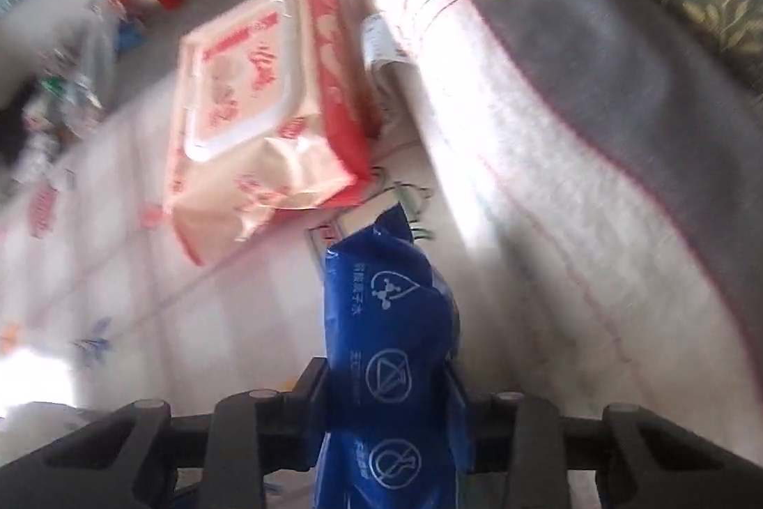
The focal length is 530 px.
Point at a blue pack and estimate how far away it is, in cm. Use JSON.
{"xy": [384, 461], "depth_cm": 11.8}
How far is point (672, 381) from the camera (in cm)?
12.8
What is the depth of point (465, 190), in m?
0.222
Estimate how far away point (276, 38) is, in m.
0.268
